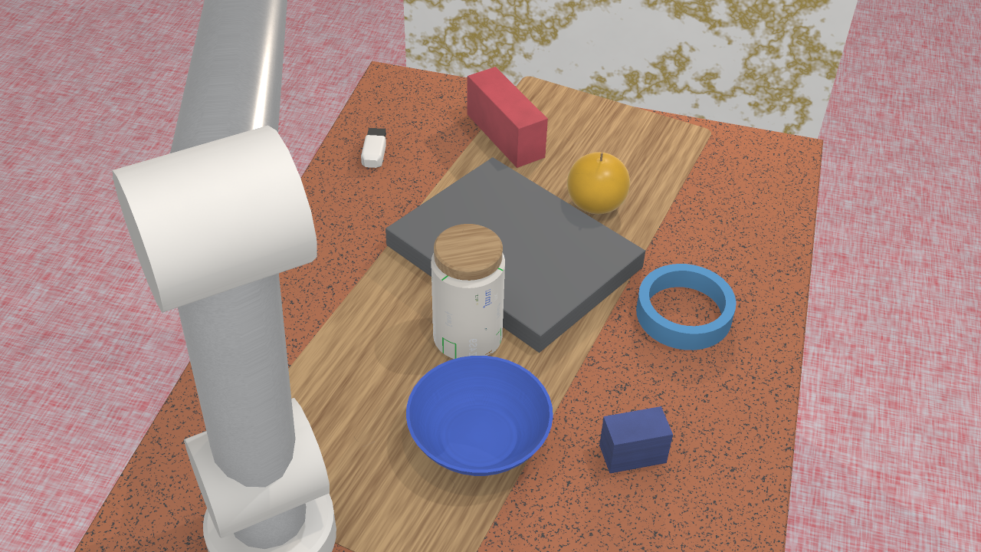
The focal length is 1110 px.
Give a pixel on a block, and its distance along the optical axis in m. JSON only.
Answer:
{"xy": [506, 116], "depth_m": 1.247}

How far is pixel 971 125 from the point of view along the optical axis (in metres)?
2.498

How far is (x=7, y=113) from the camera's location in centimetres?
246.5

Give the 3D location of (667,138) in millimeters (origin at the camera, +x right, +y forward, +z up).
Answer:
(211, 1316, 164)

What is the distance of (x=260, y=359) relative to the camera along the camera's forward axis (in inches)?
27.03

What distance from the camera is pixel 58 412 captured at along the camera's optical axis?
1.887 metres

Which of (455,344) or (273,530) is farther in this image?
(455,344)

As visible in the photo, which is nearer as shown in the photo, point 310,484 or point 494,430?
point 310,484

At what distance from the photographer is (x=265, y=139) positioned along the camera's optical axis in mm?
598

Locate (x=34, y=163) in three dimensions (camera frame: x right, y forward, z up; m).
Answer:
(-0.966, 2.344, 0.238)

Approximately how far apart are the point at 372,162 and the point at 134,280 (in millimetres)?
1016

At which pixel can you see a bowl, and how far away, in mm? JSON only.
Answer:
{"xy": [479, 415], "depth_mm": 1017}

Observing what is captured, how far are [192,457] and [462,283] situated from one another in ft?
0.951

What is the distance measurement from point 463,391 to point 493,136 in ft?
1.264

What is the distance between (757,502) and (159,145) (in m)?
1.783

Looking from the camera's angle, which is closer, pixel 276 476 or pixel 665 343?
pixel 276 476

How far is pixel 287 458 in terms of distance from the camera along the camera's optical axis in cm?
81.3

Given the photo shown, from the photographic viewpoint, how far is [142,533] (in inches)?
36.60

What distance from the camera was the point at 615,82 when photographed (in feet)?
5.044
